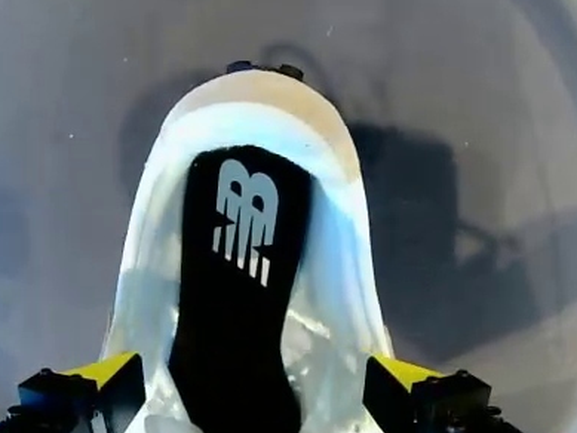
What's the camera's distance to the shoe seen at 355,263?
Around 11.1 cm
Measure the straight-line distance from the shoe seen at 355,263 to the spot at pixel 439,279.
Around 12.8 cm
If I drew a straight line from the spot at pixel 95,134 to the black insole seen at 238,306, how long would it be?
Around 14.3 cm
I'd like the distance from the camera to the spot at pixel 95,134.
Around 17.2 cm
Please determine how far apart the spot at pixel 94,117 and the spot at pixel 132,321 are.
Around 14.0 cm
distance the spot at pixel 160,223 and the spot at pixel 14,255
Around 18.0 cm
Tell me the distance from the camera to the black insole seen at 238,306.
Around 15.0 cm
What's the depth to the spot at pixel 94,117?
Around 17.1 cm
